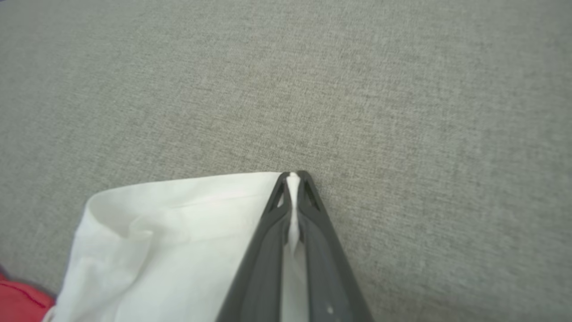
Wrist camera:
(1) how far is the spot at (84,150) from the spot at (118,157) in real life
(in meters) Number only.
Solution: 0.029
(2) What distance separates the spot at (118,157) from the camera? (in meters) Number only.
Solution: 0.125
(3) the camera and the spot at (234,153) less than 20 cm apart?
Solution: yes
